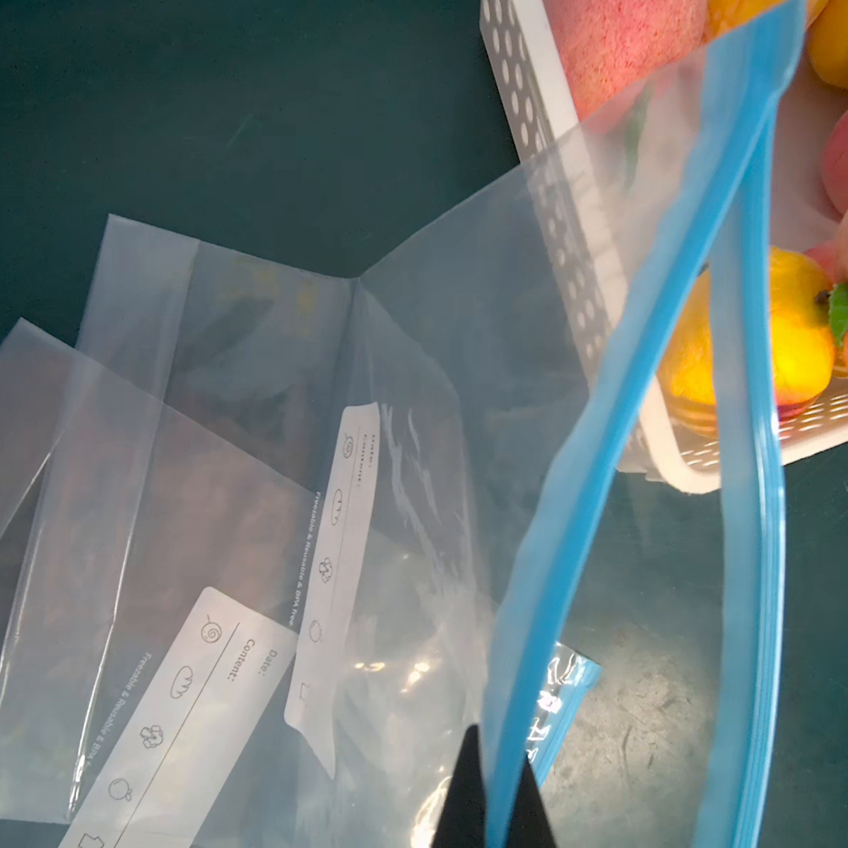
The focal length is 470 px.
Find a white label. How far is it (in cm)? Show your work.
Pixel: (205, 699)
Edge pixels: (132, 715), (230, 769)
Apparent size = √((230 − 132)² + (769 − 715)²) = 112 px
True size ≈ 5.0 cm
Depth = focal length × true size / apparent size = 470 × 5.0 / 112 = 21.0 cm
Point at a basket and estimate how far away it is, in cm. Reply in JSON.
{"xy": [671, 454], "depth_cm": 16.7}
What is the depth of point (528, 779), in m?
0.076
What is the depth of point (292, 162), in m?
0.235
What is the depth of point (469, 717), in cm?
23.9
